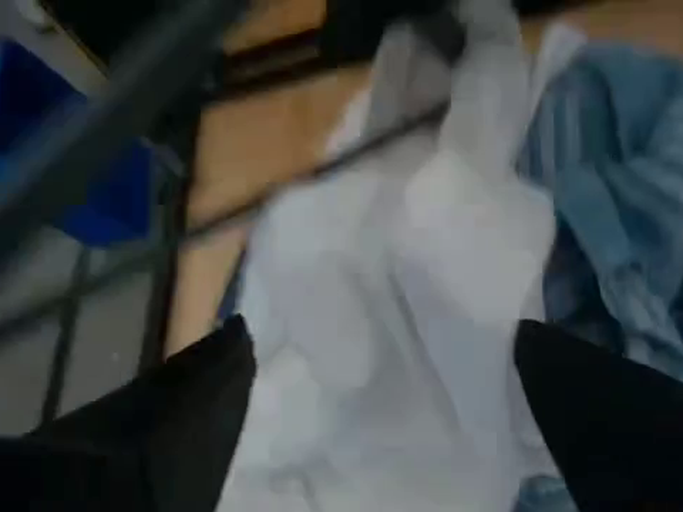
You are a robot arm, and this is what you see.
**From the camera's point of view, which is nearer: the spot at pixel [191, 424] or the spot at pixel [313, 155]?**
spot at pixel [191, 424]

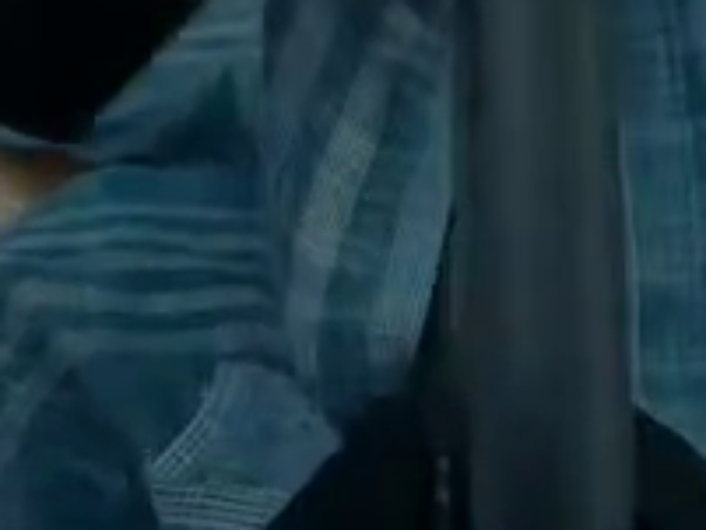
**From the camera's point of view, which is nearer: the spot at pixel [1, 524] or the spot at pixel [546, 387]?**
spot at pixel [546, 387]

